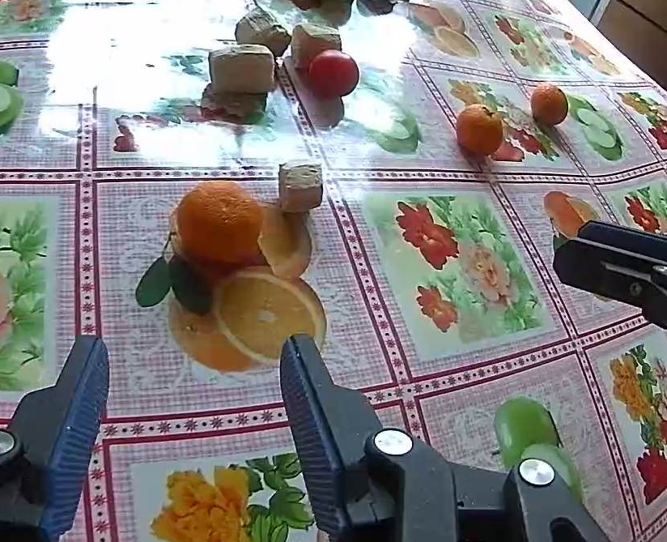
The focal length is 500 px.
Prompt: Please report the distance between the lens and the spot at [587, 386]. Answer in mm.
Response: 247 millimetres

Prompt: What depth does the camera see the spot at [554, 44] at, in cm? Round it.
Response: 50 centimetres

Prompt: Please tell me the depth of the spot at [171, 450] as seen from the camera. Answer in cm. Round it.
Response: 16 centimetres

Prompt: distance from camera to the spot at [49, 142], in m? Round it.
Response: 0.21 metres

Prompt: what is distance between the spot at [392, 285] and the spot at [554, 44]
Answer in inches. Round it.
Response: 17 inches

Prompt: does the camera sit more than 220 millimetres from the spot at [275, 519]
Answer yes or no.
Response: No

